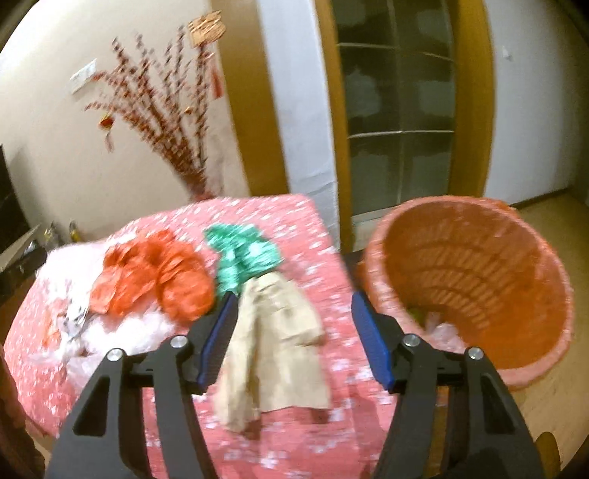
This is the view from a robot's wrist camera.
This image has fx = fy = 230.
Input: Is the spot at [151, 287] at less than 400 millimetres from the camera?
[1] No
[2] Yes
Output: 2
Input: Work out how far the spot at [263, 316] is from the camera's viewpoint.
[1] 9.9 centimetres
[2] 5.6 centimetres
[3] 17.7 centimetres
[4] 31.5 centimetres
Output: 3
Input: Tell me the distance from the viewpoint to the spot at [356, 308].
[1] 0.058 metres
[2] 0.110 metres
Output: 2
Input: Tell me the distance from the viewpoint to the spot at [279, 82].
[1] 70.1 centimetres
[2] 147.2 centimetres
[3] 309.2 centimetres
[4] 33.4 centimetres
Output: 1
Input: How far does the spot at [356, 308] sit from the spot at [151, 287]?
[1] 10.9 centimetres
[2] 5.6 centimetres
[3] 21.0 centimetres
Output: 3
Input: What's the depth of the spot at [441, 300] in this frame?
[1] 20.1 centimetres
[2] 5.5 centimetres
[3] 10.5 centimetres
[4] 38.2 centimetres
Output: 4
